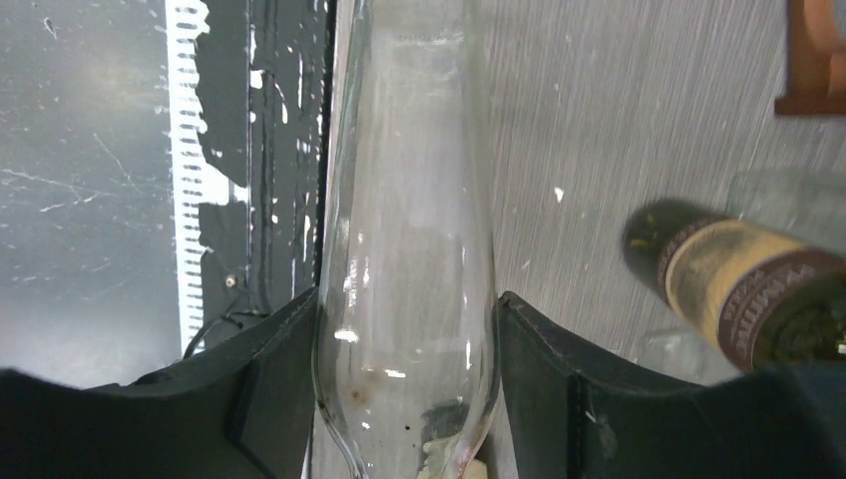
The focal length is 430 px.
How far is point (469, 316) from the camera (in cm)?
12.6
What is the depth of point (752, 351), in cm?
19.6
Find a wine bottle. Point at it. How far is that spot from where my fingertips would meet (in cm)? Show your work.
Where the fingertips would meet: at (408, 297), depth ≈ 14.9 cm
Wine bottle: at (753, 284), depth ≈ 20.5 cm
Forward = object depth - fingertip depth = 20.5 - 14.9 = 5.6 cm
Right of the fingertips ≈ 16.4 cm
Down from the fingertips ≈ 0.1 cm
Straight-line distance = √(forward² + right² + down²) = √(5.6² + 16.4² + 0.1²) = 17.3 cm
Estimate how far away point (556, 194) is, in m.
0.352
